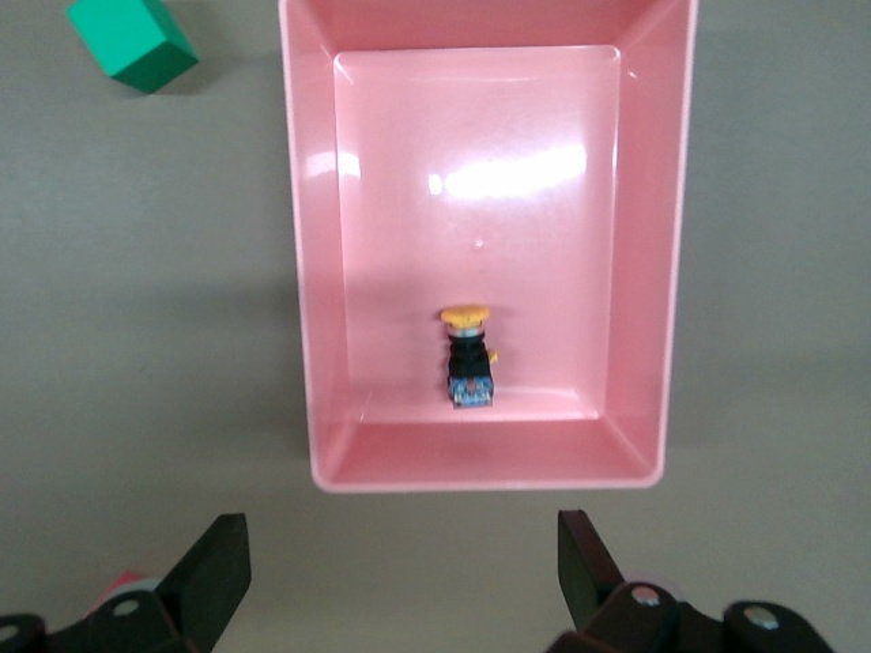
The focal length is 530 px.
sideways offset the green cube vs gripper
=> Left 19.2 cm.
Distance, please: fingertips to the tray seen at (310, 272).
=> Roughly 22.3 cm.
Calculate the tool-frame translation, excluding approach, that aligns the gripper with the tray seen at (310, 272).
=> Left 7.2 cm, up 7.5 cm.
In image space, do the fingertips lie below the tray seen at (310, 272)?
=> Yes.
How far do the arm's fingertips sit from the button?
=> Roughly 25.6 cm.
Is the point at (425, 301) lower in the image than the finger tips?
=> No.
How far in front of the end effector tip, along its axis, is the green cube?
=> Roughly 21.4 cm.
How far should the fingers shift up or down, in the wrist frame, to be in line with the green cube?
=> Up 22.9 cm.
